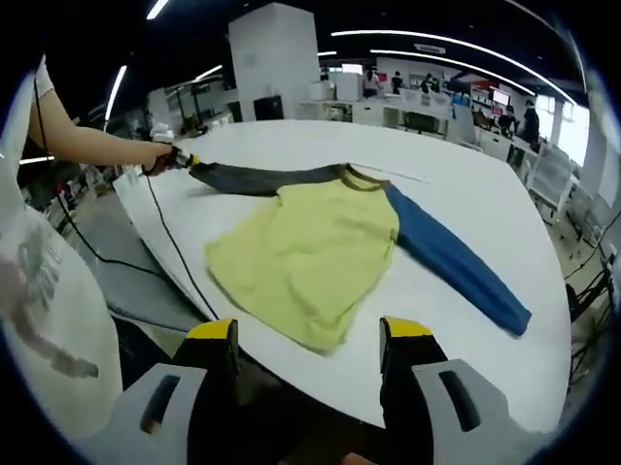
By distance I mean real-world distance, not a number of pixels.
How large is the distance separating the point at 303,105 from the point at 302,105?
0.024m

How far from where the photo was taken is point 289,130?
3.374ft

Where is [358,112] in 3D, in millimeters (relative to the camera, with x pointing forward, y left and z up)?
(2125, -577, 1450)

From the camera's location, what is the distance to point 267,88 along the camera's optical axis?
2.484 metres

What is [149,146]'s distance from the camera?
36.9 centimetres

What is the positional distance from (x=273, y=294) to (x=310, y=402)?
159mm

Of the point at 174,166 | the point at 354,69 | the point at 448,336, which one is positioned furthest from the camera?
the point at 354,69

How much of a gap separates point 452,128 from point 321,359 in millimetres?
2403

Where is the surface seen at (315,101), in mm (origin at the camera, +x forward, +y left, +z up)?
(2361, -70, 1763)

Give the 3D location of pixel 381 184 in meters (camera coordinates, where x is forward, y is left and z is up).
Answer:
(0.478, -0.175, 0.118)

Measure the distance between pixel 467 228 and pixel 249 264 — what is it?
452 mm

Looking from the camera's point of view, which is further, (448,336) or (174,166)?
(174,166)

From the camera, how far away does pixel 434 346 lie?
0.225ft

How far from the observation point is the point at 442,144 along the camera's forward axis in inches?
31.00

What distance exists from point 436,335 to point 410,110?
2.455 meters

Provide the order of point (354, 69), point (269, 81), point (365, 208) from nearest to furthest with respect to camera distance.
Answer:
point (365, 208) < point (269, 81) < point (354, 69)

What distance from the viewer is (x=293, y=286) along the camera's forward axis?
292 mm

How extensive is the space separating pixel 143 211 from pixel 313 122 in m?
1.057

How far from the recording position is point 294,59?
2333 millimetres

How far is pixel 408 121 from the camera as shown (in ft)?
8.689

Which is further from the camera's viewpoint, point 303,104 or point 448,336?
point 303,104

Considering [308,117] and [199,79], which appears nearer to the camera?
[308,117]

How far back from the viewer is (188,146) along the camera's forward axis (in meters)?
1.183
